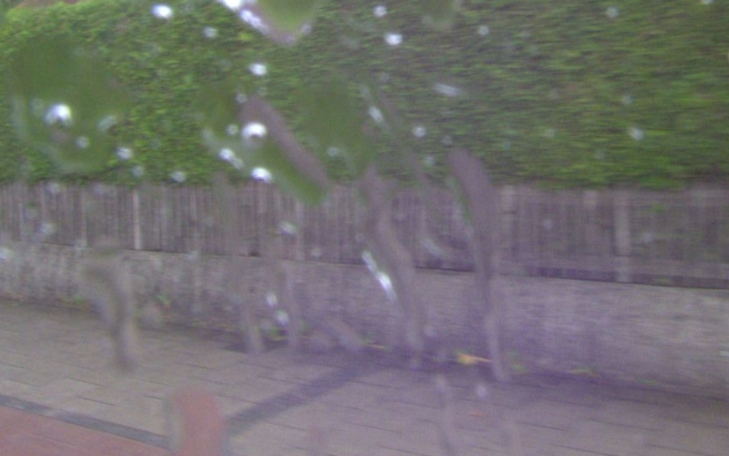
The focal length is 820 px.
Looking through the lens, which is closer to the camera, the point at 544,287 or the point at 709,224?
the point at 709,224

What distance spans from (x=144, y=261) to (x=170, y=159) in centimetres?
88

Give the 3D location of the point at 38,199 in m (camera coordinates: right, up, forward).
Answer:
(-3.02, 0.27, 8.00)

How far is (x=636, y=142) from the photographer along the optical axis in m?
4.41

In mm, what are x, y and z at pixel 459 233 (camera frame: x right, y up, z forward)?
(611, -34, 5198)

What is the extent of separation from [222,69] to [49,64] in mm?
2181

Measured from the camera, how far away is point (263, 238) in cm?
626

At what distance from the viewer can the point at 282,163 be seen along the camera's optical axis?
602 centimetres

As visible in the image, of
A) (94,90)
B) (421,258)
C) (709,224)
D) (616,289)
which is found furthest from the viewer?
(94,90)

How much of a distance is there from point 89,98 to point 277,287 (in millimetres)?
2552

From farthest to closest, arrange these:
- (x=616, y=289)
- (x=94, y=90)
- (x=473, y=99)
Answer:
1. (x=94, y=90)
2. (x=473, y=99)
3. (x=616, y=289)

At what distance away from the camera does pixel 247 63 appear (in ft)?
20.0

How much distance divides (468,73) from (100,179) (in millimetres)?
3805

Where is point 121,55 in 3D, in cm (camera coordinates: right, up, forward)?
(-202, 139, 702)

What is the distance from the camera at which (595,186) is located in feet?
15.2

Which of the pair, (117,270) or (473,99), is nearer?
(473,99)

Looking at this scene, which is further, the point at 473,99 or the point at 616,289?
the point at 473,99

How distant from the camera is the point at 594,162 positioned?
15.1ft

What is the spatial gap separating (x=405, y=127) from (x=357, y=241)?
0.87 m

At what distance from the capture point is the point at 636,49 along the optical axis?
4.34 metres

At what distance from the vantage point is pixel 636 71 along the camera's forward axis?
4.36 metres

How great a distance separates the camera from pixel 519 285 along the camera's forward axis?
4901mm

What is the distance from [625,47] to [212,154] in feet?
11.0
